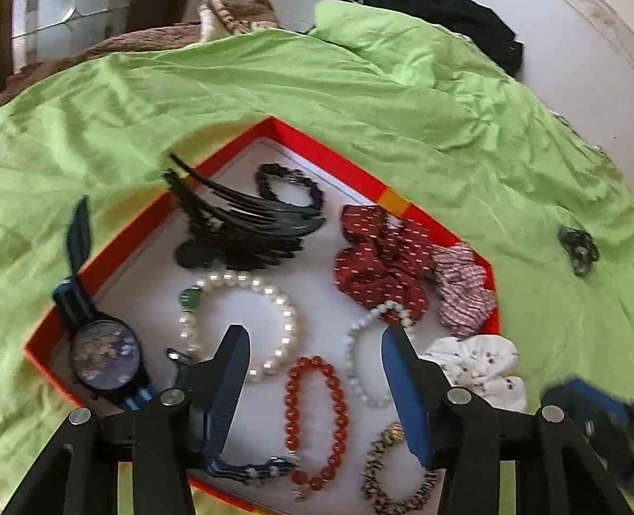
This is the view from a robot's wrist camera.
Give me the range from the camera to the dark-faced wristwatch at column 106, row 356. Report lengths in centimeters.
12.9cm
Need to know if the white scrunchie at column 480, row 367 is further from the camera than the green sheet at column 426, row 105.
No
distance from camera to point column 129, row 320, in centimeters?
15.5cm
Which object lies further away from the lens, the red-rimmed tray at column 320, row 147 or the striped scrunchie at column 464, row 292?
The red-rimmed tray
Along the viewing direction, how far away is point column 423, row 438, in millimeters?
67mm
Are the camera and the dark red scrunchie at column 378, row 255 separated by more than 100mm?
Yes
